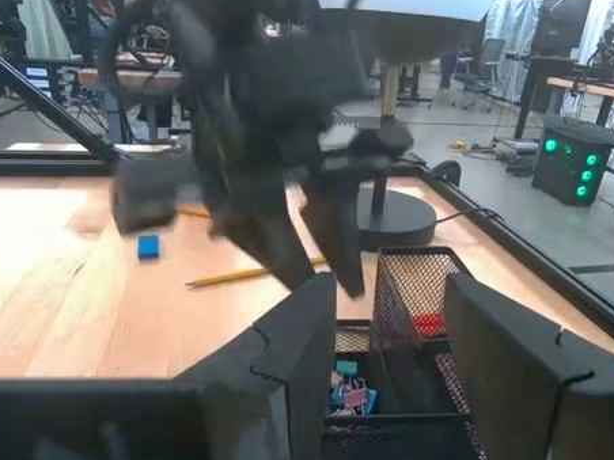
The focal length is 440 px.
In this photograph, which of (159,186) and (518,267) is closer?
(159,186)

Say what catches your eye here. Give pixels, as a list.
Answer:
- organizer (409, 312)

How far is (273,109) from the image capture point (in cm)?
22.6

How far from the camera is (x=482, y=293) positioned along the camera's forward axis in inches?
3.53

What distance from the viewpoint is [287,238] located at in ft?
0.80

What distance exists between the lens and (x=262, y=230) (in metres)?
0.24

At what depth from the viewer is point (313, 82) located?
0.729 feet

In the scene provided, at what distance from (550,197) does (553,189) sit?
65 mm

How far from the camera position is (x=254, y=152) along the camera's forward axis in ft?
0.76

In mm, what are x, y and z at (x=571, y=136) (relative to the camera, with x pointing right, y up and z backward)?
(1753, 623, -2795)

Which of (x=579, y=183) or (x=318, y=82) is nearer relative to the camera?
(x=318, y=82)

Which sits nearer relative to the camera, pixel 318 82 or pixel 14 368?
pixel 318 82

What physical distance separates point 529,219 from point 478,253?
241.2cm

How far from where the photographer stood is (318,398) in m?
0.08

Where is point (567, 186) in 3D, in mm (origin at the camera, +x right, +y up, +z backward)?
(1741, 292, -2826)

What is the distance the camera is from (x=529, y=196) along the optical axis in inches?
118.54

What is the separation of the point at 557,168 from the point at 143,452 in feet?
11.07

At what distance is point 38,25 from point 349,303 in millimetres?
2053
